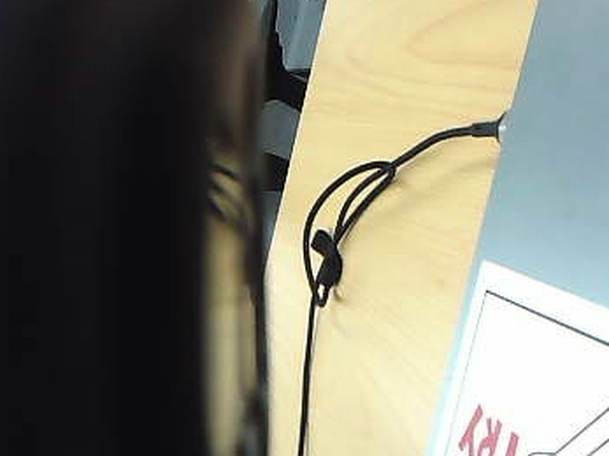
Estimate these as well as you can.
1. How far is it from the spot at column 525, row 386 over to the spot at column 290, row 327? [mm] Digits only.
335
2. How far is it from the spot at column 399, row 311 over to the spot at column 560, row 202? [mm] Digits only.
156
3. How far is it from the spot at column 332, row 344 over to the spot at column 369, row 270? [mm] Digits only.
59
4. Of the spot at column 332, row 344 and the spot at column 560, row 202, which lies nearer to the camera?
spot at column 560, row 202
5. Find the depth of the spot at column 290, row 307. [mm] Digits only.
559
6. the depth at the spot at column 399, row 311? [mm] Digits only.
371
